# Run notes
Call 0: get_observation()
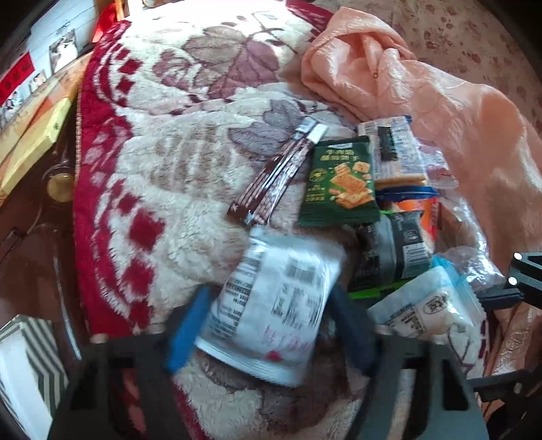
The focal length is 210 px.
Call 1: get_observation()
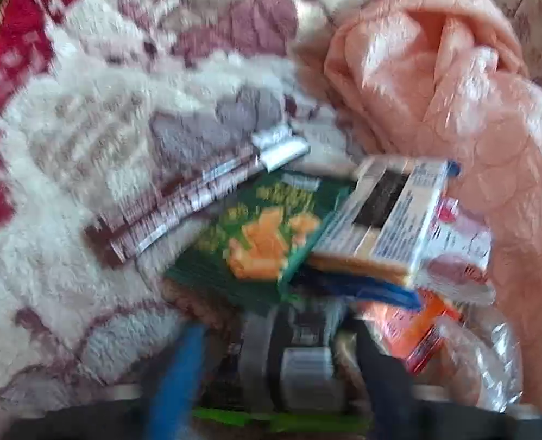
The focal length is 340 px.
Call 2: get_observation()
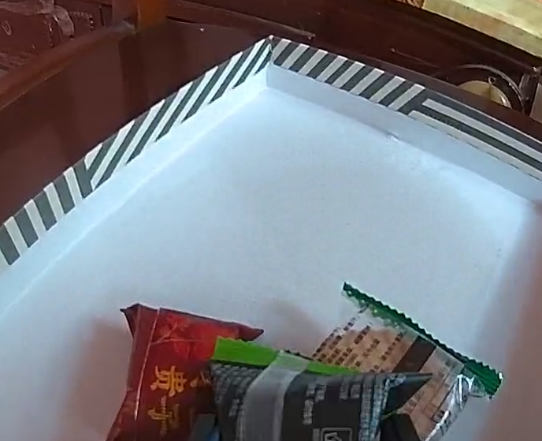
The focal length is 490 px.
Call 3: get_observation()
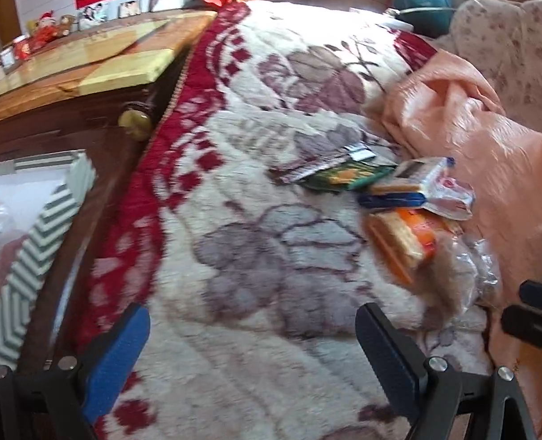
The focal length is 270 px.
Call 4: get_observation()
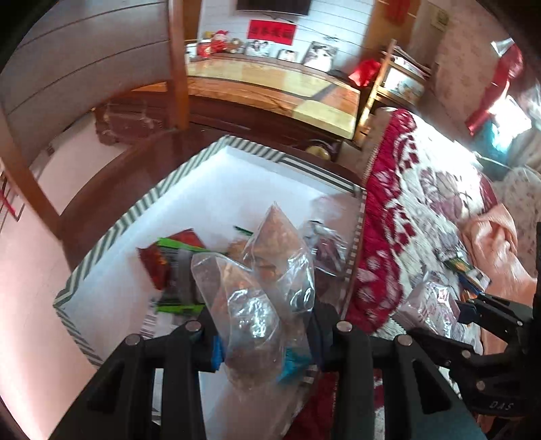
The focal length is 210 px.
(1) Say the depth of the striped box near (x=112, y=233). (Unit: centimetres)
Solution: 16.8 centimetres
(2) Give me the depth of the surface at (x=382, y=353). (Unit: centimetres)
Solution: 6.4 centimetres
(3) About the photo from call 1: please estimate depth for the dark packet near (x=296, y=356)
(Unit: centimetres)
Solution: 10.2 centimetres
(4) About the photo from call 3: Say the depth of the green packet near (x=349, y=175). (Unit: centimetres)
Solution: 24.3 centimetres
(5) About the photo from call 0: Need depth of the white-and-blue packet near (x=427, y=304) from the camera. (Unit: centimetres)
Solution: 6.9 centimetres
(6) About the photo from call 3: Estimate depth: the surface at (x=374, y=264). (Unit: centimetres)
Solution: 20.9 centimetres
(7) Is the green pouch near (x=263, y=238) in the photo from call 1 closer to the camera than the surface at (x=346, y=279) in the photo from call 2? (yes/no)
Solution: Yes
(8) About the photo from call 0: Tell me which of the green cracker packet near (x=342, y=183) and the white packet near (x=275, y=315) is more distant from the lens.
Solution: The green cracker packet
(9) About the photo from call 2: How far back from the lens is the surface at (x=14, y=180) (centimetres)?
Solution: 23.9 centimetres
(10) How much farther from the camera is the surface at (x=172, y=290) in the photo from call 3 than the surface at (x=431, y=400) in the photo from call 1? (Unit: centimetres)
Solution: 10.3 centimetres
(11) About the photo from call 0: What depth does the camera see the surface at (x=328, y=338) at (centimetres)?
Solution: 10.6 centimetres
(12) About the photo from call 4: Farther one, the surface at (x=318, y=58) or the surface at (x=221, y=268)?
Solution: The surface at (x=318, y=58)
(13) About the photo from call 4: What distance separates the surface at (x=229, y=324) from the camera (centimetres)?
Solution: 7.4 centimetres
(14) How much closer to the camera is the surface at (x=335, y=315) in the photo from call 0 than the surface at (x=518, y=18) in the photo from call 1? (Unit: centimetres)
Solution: 19.3 centimetres
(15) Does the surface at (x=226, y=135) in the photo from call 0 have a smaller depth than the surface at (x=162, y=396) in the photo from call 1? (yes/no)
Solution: No
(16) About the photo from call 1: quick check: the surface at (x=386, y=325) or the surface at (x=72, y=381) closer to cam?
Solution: The surface at (x=72, y=381)
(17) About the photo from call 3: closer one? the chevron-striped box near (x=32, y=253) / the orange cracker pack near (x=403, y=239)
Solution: The chevron-striped box
